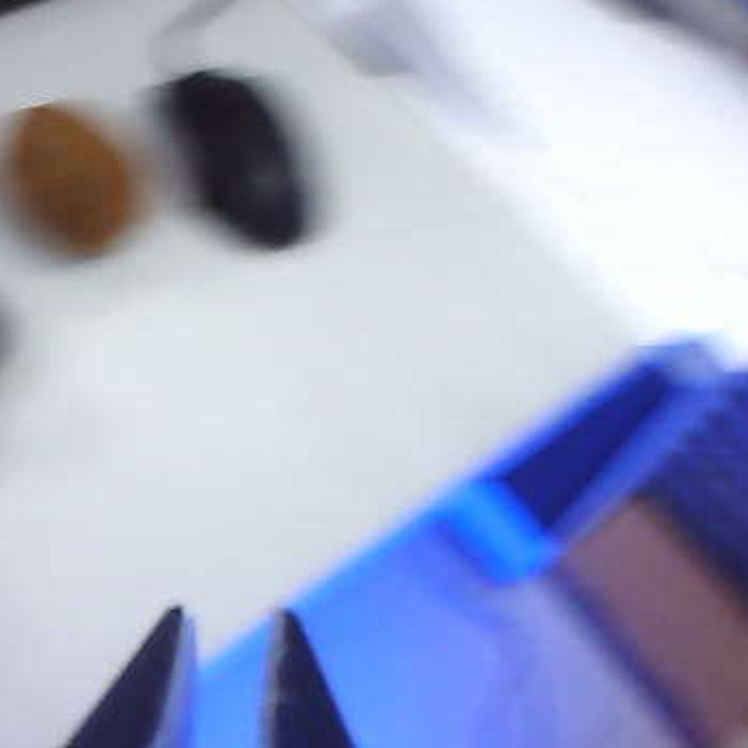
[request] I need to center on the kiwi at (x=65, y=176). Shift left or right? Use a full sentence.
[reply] The kiwi at (x=65, y=176) is positioned to the gripper's left.
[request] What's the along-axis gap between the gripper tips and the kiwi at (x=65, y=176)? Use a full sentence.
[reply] Projected onto the approach axis, the distance from the fingertips to the kiwi at (x=65, y=176) comes to 0.303 m.
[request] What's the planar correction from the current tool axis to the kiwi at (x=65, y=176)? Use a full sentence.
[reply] The sideways and vertical offset from the gripper's axis to the kiwi at (x=65, y=176) is 0.103 m to the left and 0.098 m down.
